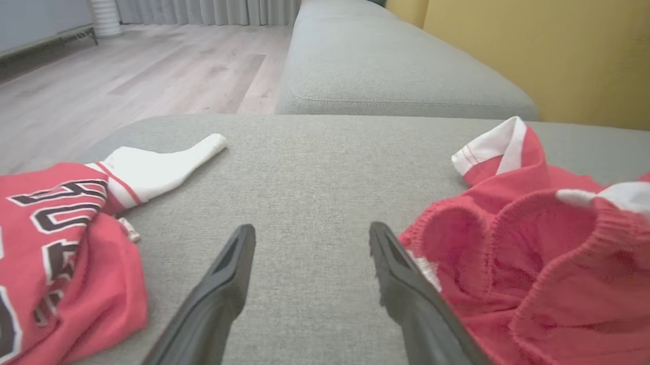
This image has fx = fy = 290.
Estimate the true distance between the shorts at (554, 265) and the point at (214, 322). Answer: Approx. 0.14 m
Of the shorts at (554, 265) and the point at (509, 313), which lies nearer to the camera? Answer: The shorts at (554, 265)
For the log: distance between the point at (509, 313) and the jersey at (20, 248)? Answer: Approx. 0.27 m
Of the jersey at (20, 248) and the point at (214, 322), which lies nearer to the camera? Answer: The point at (214, 322)
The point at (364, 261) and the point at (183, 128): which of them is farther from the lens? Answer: The point at (183, 128)
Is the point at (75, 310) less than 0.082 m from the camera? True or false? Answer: False
